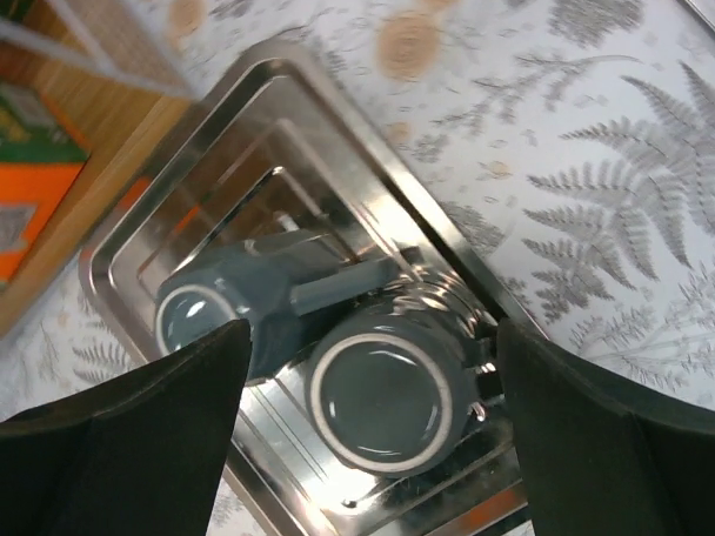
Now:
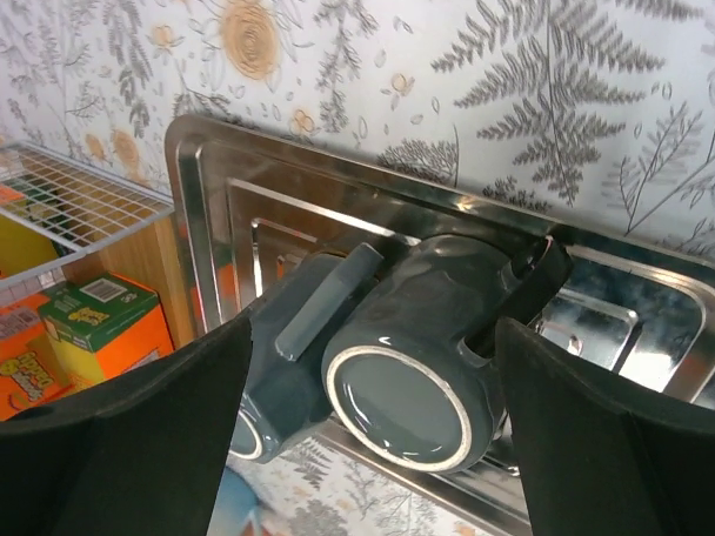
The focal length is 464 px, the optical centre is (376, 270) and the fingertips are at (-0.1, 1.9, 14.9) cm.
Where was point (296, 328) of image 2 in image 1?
[318, 289]
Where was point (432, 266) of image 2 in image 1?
[448, 309]
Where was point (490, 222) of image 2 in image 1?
[491, 303]
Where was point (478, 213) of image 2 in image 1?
[487, 290]
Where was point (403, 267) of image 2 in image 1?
[416, 294]
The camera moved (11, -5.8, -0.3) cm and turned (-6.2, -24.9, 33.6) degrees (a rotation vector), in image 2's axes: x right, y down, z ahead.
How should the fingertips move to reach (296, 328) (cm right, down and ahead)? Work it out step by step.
Same point in image 1: (318, 289)
Lens distortion: small
With the camera's turn undone = (318, 289) rotated by (6.2, 24.9, -33.6) degrees = (519, 211)
Parallax in x = 519 − 296 = 223 px
Pixels from centre = 519 − 376 = 143 px
Depth = (focal length × move right − pixels from centre × move ahead) ÷ parallax = (464 × 11 − 143 × (-0.3)) ÷ 223 = (5104 − (-42.9)) ÷ 223 = 5146.9 ÷ 223 = 23.1 cm
Right of the camera = (x − centre x) × depth ÷ focal length = (296 − 376) × 23.1 ÷ 464 = -4.0 cm
Down from the camera = (y − centre y) × depth ÷ focal length = (328 − 270) × 23.1 ÷ 464 = 2.9 cm
From the fingertips = (right, down, depth) − fingertips = (-4.0, 2.9, 23.1) − (-0.1, 1.9, 14.9) = (-3.9, 1.0, 8.2) cm
If I closed now, would that point be between the fingertips? no
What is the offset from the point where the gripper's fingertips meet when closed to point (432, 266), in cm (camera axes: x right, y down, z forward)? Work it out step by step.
Same point in image 1: (448, 309)
Lens distortion: small
With the camera's turn undone = (448, 309) rotated by (6.2, 24.9, -33.6) degrees = (669, 142)
Parallax in x = 669 − 432 = 237 px
Pixels from centre = 669 − 376 = 293 px
Depth = (focal length × move right − pixels from centre × move ahead) ÷ parallax = (464 × 11 − 293 × (-0.3)) ÷ 237 = (5104 − (-87.9)) ÷ 237 = 5191.9 ÷ 237 = 21.9 cm
Right of the camera = (x − centre x) × depth ÷ focal length = (432 − 376) × 21.9 ÷ 464 = 2.6 cm
Down from the camera = (y − centre y) × depth ÷ focal length = (266 − 270) × 21.9 ÷ 464 = -0.2 cm
From the fingertips = (right, down, depth) − fingertips = (2.6, -0.2, 21.9) − (-0.1, 1.9, 14.9) = (2.7, -2.1, 7.0) cm
If I closed now, would that point be between the fingertips? no
